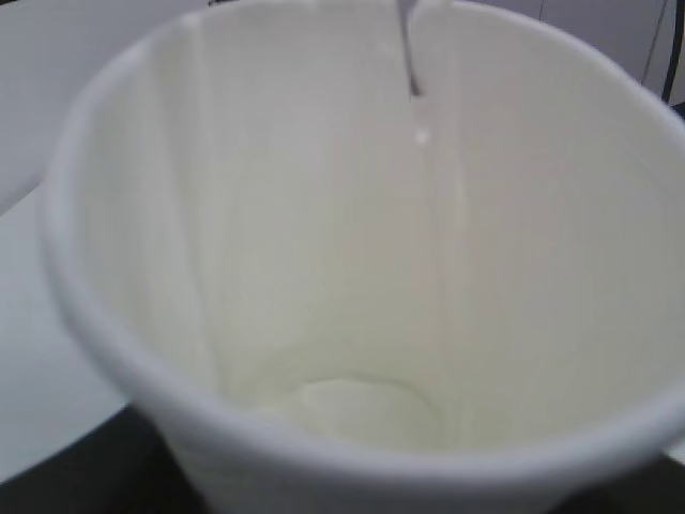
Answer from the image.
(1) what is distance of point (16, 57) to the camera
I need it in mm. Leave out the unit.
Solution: 535
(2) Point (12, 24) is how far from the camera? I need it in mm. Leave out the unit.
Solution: 520
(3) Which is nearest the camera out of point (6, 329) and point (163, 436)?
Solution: point (163, 436)
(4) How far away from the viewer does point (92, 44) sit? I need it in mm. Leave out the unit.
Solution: 608
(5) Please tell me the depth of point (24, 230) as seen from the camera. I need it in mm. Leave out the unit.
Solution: 517
